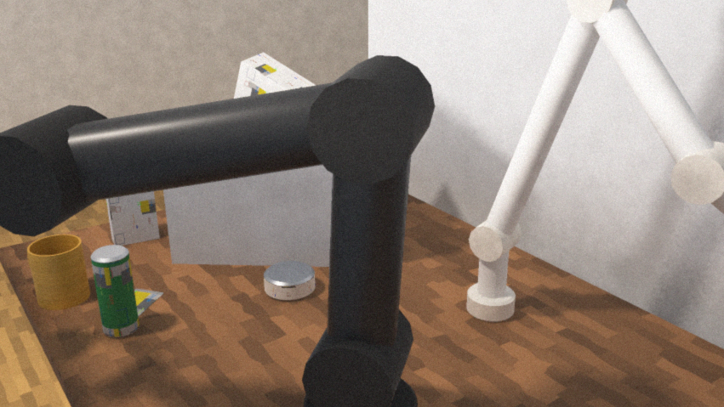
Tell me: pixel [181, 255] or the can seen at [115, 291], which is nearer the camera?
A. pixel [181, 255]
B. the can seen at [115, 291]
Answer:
B.
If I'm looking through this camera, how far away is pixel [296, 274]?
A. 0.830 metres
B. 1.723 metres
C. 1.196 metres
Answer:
C.
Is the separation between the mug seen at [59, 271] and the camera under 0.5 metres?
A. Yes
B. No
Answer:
B.
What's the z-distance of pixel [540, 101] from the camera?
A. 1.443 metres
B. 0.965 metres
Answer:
B.
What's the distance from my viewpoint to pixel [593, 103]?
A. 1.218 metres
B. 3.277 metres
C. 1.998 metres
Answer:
A.
